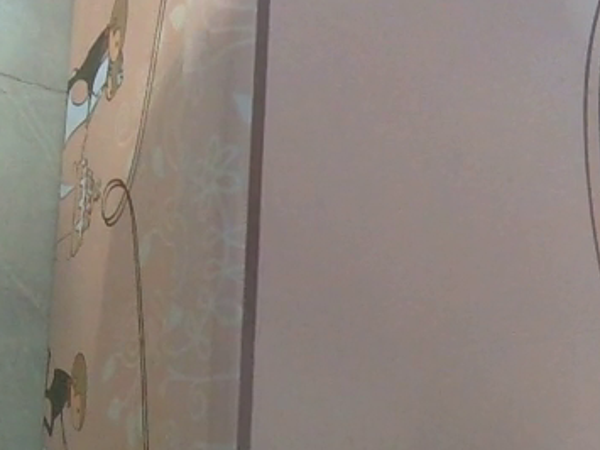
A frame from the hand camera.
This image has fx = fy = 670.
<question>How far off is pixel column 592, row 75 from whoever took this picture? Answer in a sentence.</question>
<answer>Its depth is about 107 millimeters.</answer>
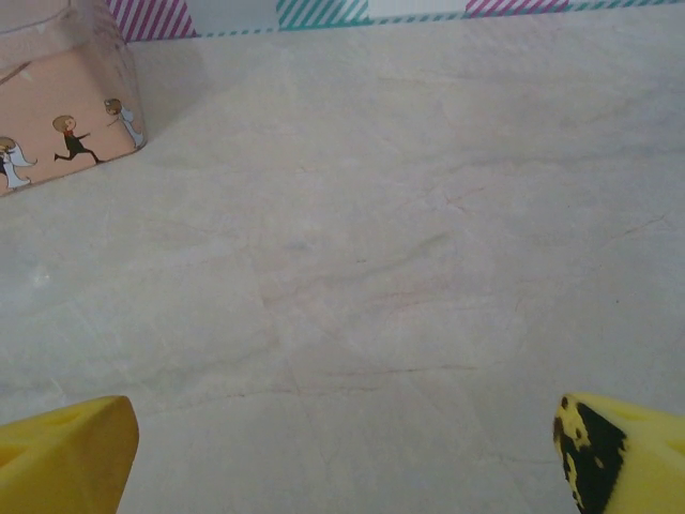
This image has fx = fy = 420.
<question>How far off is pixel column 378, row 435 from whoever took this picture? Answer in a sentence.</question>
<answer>Its depth is about 152 millimeters.</answer>
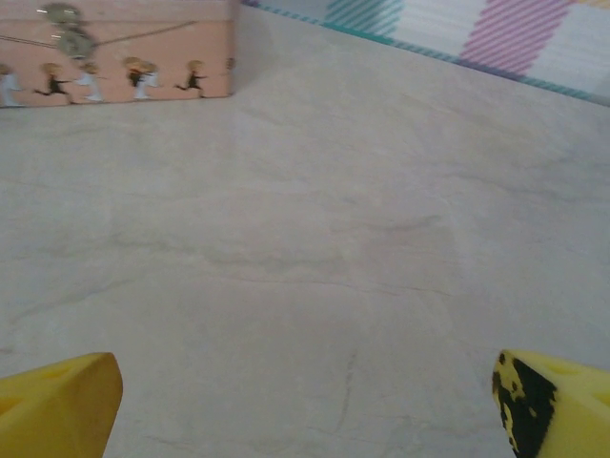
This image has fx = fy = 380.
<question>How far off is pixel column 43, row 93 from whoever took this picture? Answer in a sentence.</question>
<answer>Its depth is about 290 millimeters.</answer>
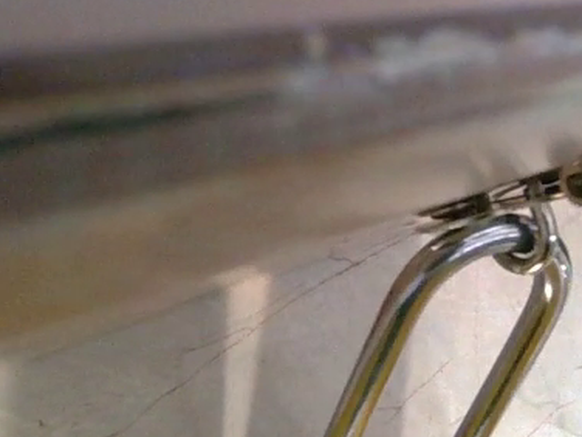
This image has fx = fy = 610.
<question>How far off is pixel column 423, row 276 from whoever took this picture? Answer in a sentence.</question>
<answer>Its depth is about 75 millimeters.</answer>
